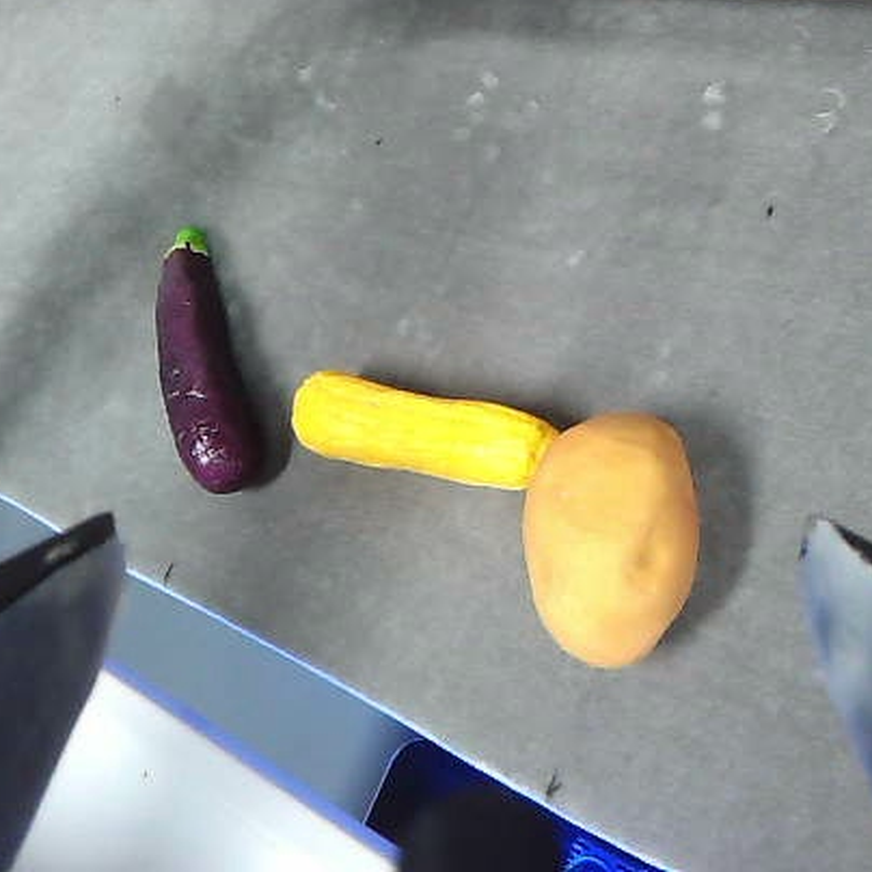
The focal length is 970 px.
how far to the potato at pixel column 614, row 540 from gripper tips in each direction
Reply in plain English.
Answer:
5.1 cm to the right, 10.8 cm down and 17.1 cm forward in the hand's frame.
